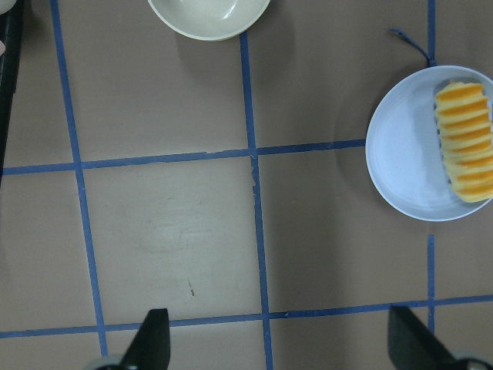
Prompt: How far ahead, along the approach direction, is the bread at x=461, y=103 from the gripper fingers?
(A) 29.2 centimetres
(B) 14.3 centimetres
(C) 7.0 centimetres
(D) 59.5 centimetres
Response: (A) 29.2 centimetres

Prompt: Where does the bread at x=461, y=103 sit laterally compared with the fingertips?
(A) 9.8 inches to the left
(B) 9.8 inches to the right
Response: (B) 9.8 inches to the right

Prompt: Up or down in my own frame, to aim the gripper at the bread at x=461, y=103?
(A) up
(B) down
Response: (A) up

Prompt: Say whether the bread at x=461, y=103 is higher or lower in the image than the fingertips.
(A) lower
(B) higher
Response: (B) higher

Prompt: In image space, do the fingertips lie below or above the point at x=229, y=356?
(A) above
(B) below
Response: (A) above

